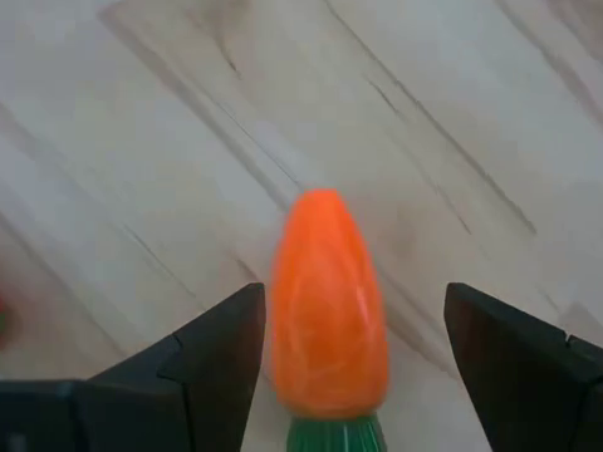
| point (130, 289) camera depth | 16 centimetres |
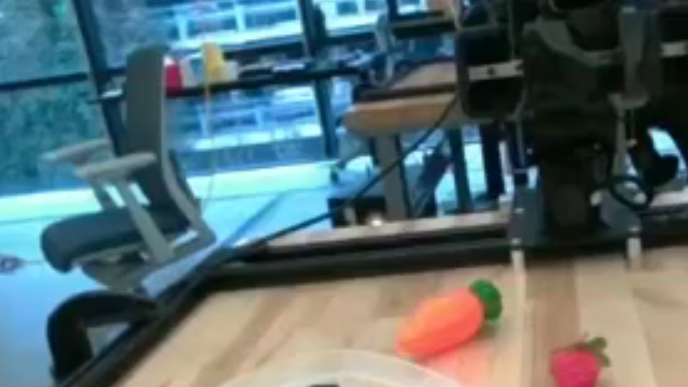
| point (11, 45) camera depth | 501 centimetres |
